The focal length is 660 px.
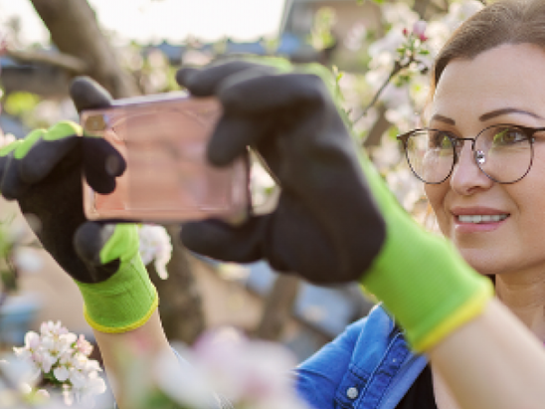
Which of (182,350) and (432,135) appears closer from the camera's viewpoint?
(182,350)

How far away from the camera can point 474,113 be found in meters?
1.29

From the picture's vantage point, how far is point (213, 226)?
80 cm

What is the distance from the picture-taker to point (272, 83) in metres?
0.70

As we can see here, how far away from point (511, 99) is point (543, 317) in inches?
19.3

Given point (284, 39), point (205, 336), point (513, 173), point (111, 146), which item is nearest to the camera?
point (205, 336)

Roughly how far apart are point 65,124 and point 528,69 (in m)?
0.89

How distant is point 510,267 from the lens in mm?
1299

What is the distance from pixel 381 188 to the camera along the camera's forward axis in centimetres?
79

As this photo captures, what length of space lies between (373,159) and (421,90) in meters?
1.03

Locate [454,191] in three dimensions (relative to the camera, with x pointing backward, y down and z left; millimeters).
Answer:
(-1361, -26, -374)

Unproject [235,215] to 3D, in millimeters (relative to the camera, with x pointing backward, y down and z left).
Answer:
(-799, 13, 46)

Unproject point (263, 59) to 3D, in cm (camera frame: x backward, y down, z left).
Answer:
(-82, -18, 1)

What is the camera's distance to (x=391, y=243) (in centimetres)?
75

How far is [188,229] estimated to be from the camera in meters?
0.81

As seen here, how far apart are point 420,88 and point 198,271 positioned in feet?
14.7

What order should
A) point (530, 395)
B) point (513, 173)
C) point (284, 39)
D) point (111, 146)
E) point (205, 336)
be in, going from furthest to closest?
point (284, 39) → point (513, 173) → point (111, 146) → point (530, 395) → point (205, 336)

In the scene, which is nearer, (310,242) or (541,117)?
(310,242)

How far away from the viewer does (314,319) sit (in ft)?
22.8

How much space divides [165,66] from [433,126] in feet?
10.8

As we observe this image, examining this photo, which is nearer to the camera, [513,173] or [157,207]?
[157,207]

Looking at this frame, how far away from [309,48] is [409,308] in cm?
741

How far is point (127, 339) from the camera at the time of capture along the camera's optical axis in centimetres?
123
